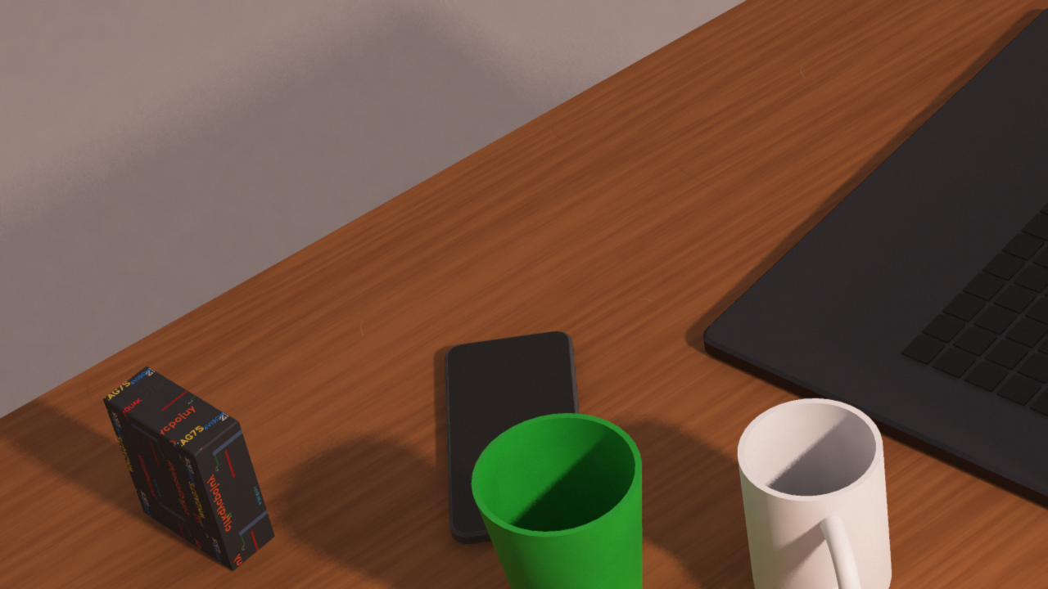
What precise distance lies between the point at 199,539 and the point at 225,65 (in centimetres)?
153.9

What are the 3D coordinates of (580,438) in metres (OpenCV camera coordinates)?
(0.026, 0.067, 1.100)

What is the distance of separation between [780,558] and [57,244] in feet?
4.995

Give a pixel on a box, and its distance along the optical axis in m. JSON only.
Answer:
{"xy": [190, 467], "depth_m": 1.153}

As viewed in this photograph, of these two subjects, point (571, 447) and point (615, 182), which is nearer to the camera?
point (571, 447)

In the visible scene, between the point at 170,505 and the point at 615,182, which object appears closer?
the point at 170,505

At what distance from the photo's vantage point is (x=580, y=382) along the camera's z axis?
1.262 m

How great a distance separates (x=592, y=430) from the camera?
1.094 m

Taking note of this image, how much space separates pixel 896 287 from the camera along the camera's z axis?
1264mm

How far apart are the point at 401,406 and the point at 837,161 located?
0.299 m

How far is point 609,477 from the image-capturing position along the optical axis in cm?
110.4

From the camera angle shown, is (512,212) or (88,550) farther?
(512,212)

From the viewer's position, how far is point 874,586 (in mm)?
1107

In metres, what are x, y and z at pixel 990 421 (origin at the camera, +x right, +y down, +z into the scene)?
(0.231, 0.063, 1.179)

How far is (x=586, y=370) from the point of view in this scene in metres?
1.268

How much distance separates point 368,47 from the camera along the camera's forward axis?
8.749 feet

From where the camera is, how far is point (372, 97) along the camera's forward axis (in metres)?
2.591

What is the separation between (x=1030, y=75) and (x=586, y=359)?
0.327m
